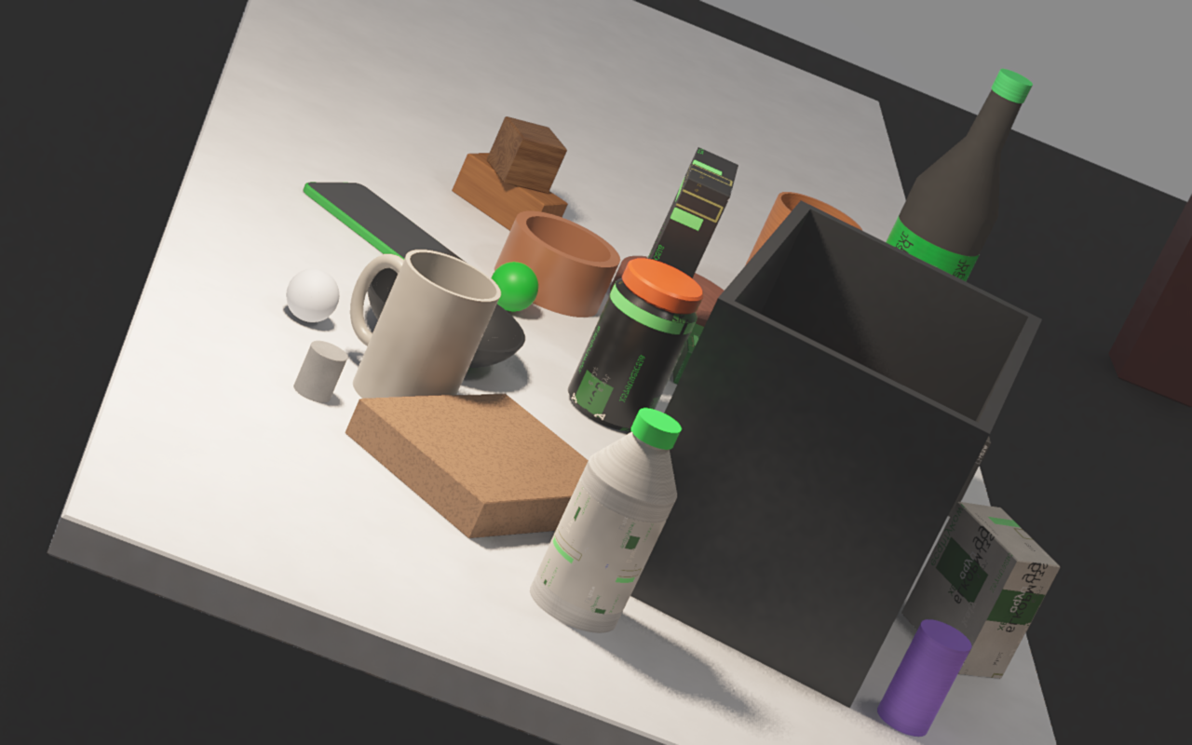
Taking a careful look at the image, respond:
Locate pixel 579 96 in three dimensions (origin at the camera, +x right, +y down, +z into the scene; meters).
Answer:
(-0.016, -0.275, 3.241)

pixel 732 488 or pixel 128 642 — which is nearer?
pixel 732 488

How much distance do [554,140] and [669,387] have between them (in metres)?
0.292

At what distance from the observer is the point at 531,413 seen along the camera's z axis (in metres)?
2.445

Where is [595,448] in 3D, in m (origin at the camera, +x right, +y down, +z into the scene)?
(0.000, 0.057, 2.435)

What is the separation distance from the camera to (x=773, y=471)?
7.133ft

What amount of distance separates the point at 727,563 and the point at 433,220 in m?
0.640

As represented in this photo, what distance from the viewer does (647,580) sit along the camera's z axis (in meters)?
2.217

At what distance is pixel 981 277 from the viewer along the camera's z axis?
6.006 m

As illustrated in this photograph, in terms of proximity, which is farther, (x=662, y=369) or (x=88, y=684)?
(x=88, y=684)

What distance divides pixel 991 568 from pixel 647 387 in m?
0.313

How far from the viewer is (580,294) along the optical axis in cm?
266.0

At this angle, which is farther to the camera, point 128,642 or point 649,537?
point 128,642

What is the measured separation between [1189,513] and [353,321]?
3.143 metres

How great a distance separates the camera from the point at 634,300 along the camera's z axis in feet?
8.030

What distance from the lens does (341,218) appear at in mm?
2642

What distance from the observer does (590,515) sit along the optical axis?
6.953 ft
